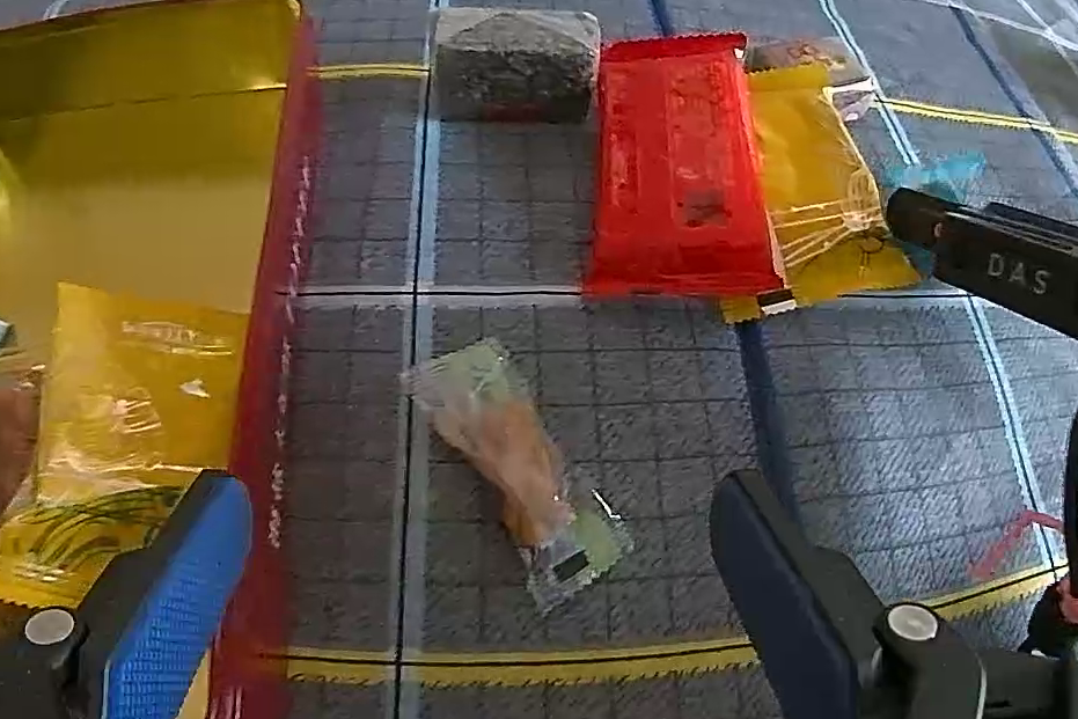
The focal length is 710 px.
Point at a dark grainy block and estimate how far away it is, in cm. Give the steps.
Pixel: (500, 64)
Edge pixels: (433, 62), (595, 67)
Size in pixels = √((595 - 433)² + (67 - 62)²) = 162 px
Physical size ≈ 5.8 cm
Depth = focal length · physical size / size in pixels = 710 · 5.8 / 162 = 25.4 cm
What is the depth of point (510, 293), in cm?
22.1
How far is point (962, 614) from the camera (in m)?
0.16
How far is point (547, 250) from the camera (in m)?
0.23
